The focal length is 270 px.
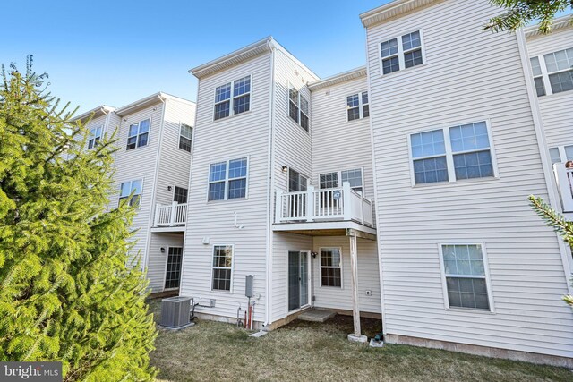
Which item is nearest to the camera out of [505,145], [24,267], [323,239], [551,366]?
[24,267]

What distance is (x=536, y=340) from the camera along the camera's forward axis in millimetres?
5594

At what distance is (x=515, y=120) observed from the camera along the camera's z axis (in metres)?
6.48

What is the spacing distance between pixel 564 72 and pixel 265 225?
10111 mm

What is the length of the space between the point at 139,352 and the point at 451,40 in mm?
9795

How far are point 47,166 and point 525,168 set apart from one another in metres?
8.70

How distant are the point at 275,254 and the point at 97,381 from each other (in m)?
6.01

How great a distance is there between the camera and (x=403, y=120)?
304 inches

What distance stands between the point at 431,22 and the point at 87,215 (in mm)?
9563

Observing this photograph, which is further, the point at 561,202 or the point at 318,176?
the point at 318,176

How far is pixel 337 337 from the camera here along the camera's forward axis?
7145 mm

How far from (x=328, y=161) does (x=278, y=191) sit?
328 cm

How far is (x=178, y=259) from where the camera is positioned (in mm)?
13344

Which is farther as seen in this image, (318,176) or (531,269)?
(318,176)

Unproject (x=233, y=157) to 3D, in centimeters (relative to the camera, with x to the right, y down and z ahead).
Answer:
(-193, -120, 980)

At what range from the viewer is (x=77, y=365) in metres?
2.58

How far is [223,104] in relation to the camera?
10.6 m

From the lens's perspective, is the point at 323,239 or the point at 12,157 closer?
the point at 12,157

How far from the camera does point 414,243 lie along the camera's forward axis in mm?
6949

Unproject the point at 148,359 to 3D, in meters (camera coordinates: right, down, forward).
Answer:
(-1.70, 2.06, 3.31)

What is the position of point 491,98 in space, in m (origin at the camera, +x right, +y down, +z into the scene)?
(5.18, -2.33, 6.80)

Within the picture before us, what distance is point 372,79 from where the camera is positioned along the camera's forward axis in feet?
27.6

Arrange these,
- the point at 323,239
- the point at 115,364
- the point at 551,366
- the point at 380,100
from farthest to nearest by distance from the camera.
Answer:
the point at 323,239 > the point at 380,100 > the point at 551,366 > the point at 115,364
